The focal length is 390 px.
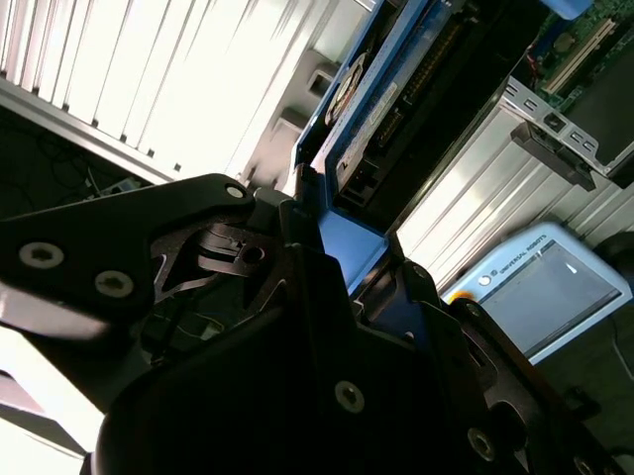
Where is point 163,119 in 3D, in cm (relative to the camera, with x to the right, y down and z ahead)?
(-20.1, -15.4, 51.6)

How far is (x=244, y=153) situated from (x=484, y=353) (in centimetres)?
47.0

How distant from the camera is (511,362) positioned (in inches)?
4.27

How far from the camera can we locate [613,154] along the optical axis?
0.352 m

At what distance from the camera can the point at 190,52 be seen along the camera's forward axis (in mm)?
473

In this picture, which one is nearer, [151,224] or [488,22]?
[151,224]

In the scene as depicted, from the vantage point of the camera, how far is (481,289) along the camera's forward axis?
1.946 ft

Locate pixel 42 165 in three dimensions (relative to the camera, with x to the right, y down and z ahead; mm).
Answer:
(-1014, -258, 1437)

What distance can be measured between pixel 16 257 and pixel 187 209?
3.7 cm

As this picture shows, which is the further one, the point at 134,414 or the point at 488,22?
the point at 488,22

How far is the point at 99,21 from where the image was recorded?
0.459m

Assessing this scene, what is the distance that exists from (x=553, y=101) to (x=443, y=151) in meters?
0.438

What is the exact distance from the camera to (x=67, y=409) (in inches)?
2.60

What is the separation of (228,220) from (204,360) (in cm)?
4.4

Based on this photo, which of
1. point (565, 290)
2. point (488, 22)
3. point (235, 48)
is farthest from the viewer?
point (565, 290)

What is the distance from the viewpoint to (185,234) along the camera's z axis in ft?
0.305

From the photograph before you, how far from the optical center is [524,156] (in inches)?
20.58

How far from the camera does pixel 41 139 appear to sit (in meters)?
1.390

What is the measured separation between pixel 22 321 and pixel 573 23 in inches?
21.45

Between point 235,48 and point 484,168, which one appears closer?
point 235,48

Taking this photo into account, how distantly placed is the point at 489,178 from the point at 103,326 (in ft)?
1.832

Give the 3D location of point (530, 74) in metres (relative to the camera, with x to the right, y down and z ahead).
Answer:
(0.176, -0.132, 0.319)

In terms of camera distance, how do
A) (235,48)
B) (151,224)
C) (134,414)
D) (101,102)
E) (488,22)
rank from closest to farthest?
(134,414)
(151,224)
(488,22)
(235,48)
(101,102)
